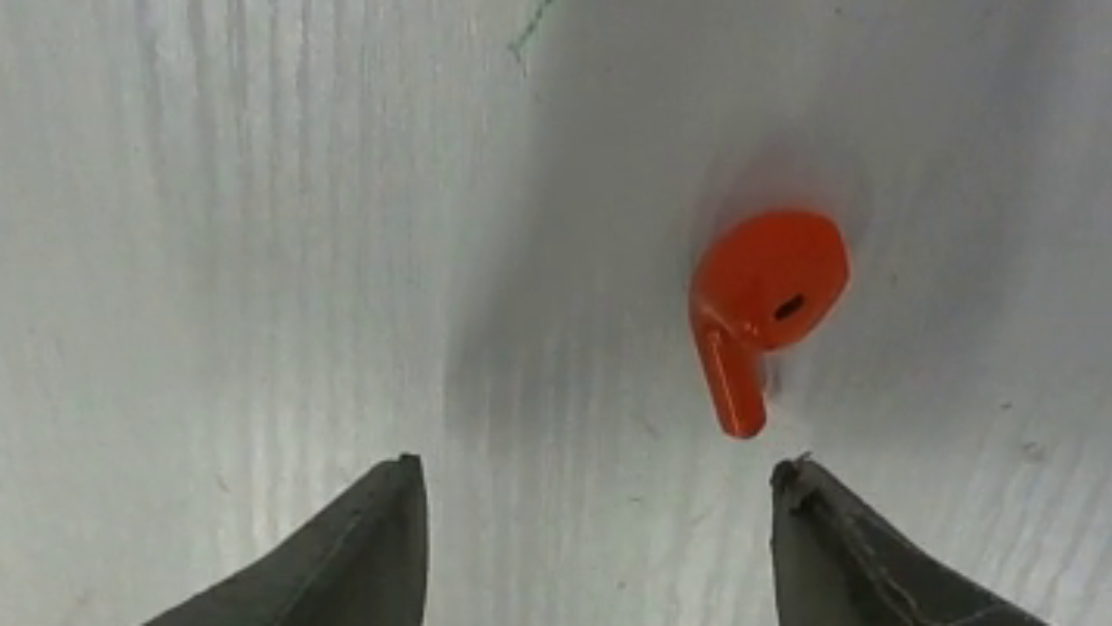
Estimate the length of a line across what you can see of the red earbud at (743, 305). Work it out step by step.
True size ≈ 1.3 cm
Endpoints: (694, 276), (799, 338)
Size in the image = √((799 - 694)² + (338 - 276)²) = 122 px
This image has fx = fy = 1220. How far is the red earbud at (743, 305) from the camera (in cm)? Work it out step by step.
Distance = focal length · true size / size in the image = 1220 · 1.3 / 122 = 13.0 cm
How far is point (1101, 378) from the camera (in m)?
0.147
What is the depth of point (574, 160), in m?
0.134
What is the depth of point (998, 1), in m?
0.119
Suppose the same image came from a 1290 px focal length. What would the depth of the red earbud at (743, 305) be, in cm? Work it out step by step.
Distance = focal length · true size / size in the image = 1290 · 1.3 / 122 = 13.7 cm
